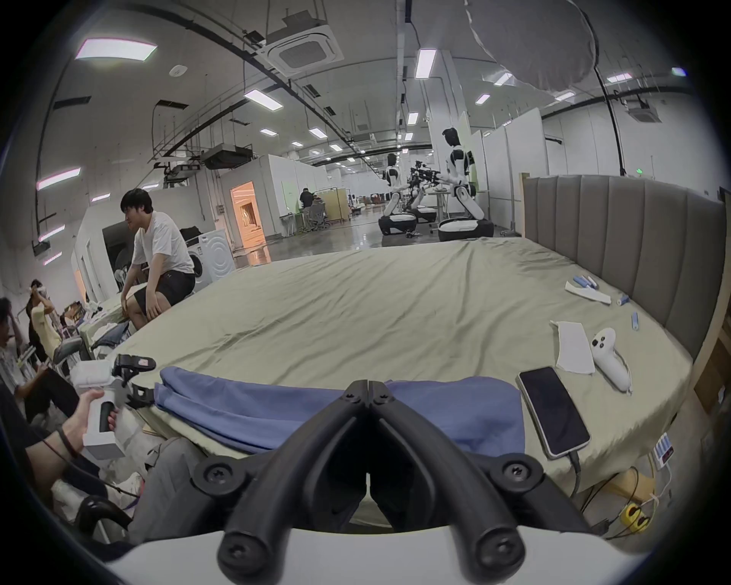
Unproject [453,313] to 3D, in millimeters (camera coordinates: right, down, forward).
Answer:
(200, 48, 465)

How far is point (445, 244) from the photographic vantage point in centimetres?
107.0

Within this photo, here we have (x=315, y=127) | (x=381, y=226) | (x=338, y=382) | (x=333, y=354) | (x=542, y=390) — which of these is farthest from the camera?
(x=315, y=127)

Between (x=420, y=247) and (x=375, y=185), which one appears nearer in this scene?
(x=420, y=247)

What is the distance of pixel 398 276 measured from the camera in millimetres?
733

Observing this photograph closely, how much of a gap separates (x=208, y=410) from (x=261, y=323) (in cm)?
32.3

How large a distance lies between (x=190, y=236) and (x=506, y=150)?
4.865 metres

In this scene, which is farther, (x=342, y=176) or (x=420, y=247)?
(x=342, y=176)

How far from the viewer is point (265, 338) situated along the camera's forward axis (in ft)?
1.618

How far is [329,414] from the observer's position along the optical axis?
3.10 inches

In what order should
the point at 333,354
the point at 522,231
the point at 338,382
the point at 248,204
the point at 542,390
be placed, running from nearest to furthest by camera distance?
the point at 542,390, the point at 338,382, the point at 333,354, the point at 522,231, the point at 248,204

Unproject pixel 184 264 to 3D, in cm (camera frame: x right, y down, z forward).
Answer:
(-123.7, -19.2, 113.3)

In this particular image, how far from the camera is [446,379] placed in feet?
0.999

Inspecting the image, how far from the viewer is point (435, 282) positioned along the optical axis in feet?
2.077

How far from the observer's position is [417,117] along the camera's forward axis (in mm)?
5484

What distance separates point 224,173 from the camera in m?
6.089

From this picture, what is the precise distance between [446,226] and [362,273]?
2113mm

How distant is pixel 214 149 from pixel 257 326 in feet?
23.797

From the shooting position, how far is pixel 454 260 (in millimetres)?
799

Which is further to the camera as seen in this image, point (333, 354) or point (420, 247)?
point (420, 247)

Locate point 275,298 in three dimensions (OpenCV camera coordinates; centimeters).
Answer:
(-32.0, 2.2, 72.6)

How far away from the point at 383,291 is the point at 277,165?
7790 millimetres

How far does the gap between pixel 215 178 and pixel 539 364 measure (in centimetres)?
913.7
